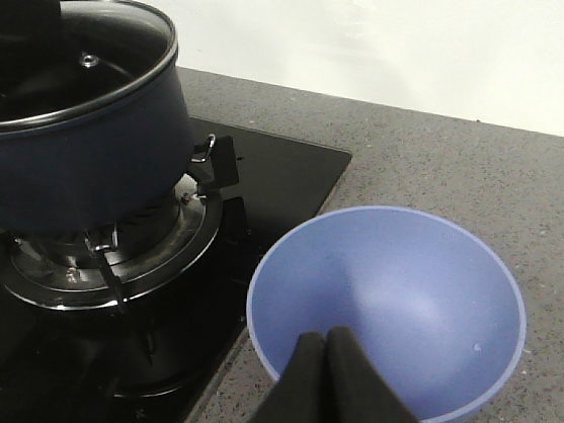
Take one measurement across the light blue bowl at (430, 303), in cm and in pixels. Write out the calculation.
Actual span ≈ 14.7 cm
Edge pixels: (260, 265), (520, 353)
Span in the image = √((520 − 260)² + (353 − 265)²) = 274 px
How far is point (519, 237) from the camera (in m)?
0.402
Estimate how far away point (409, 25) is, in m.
0.483
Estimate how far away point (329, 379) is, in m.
0.091
